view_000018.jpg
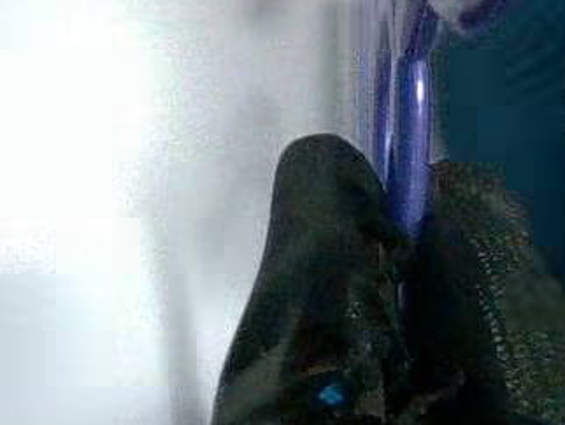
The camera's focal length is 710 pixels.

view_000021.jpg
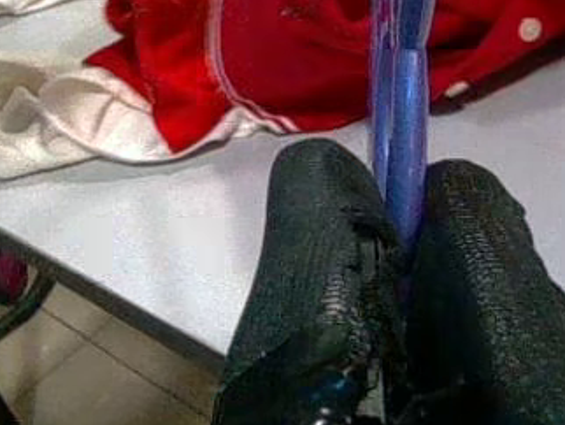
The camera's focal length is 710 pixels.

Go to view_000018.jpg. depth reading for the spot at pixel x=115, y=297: 211 mm.
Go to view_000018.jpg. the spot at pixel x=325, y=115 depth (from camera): 283 mm.
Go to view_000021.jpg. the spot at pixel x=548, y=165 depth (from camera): 280 mm.
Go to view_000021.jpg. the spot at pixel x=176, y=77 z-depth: 347 mm.
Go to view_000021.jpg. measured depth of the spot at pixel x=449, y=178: 83 mm.
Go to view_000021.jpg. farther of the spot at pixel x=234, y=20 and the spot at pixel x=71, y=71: The spot at pixel x=71, y=71.
